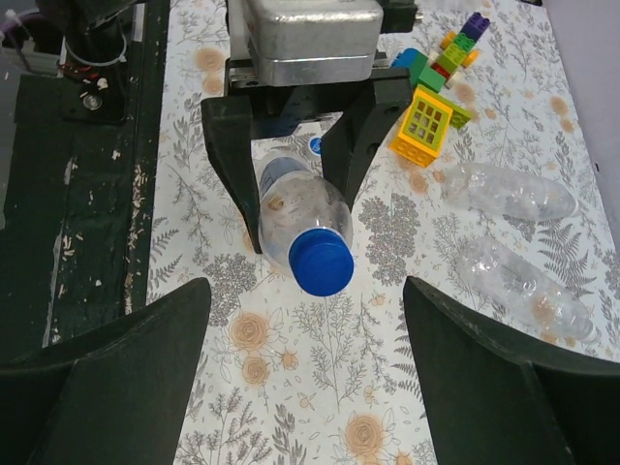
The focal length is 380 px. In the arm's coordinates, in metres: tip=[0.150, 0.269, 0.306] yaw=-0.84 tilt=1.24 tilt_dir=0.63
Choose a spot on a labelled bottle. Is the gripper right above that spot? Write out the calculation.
Labelled bottle: at (306, 223)
Going straight down, the gripper lands at: (233, 342)
Error right in the image ≈ 0.011 m
Error up in the image ≈ 0.044 m
Image right, in the arm's axes = (cos(yaw), sin(yaw)) = (cos(-0.84), sin(-0.84)) = (0.667, -0.745)
Image up, in the arm's axes = (-sin(yaw), cos(yaw)) = (0.745, 0.667)
Move = error right × image right + error up × image up = 0.011 × (0.667, -0.745) + 0.044 × (0.745, 0.667) = (0.040, 0.021) m
New position = tip + move = (0.150, 0.269) + (0.040, 0.021) = (0.190, 0.290) m
Length of the move = √(0.040² + 0.021²) = 0.045 m
Lined up (within 0.02 m)? 0.045 ≥ 0.02, so no
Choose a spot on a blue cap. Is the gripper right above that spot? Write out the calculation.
Blue cap: at (320, 256)
Going straight down, the gripper lands at: (233, 342)
Error right in the image ≈ 0.012 m
Error up in the image ≈ 0.019 m
Image right, in the arm's axes = (cos(yaw), sin(yaw)) = (cos(-0.84), sin(-0.84)) = (0.667, -0.745)
Image up, in the arm's axes = (-sin(yaw), cos(yaw)) = (0.745, 0.667)
Move = error right × image right + error up × image up = 0.012 × (0.667, -0.745) + 0.019 × (0.745, 0.667) = (0.022, 0.004) m
New position = tip + move = (0.150, 0.269) + (0.022, 0.004) = (0.172, 0.273) m
Length of the move = √(0.022² + 0.004²) = 0.022 m
Lined up (within 0.02 m)? 0.022 ≥ 0.02, so no
